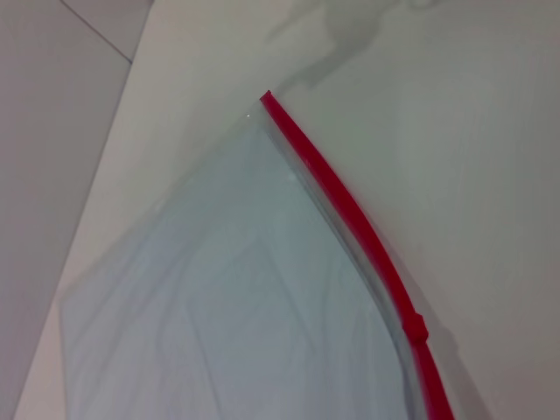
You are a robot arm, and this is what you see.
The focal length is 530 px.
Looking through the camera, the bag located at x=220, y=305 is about 33 cm away.
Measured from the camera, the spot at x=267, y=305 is 30 cm away.
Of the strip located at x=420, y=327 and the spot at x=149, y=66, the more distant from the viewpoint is the spot at x=149, y=66.
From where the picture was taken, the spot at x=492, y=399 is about 21 cm away.
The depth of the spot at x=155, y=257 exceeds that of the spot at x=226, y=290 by 7 cm.
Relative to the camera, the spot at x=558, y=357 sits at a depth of 20 cm.
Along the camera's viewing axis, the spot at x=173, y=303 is 36 cm out.
